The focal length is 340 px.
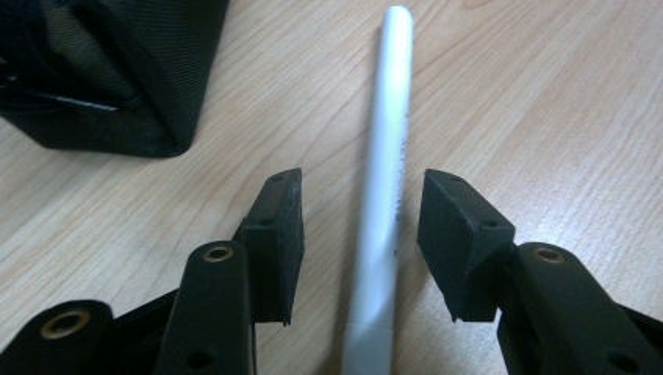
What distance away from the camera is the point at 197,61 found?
112mm

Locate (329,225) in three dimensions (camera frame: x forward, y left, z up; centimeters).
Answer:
(11.1, 0.1, -1.2)

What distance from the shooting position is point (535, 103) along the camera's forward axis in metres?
0.130

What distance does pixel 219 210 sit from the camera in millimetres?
113

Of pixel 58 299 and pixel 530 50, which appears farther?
pixel 530 50

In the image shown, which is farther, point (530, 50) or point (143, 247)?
point (530, 50)

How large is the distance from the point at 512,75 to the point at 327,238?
0.324 ft

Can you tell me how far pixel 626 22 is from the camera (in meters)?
0.146

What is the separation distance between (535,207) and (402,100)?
2.28 inches

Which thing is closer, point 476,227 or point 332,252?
point 476,227

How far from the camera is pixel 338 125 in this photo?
12.5cm

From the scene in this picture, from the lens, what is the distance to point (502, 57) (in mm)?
138

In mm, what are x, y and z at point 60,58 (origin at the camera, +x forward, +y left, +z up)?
(73, 59, 28)

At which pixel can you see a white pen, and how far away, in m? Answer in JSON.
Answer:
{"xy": [383, 194], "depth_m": 0.106}

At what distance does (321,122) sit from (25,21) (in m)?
0.082

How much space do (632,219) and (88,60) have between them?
0.165 metres

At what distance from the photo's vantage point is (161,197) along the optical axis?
0.375 ft

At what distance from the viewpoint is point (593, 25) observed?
145mm
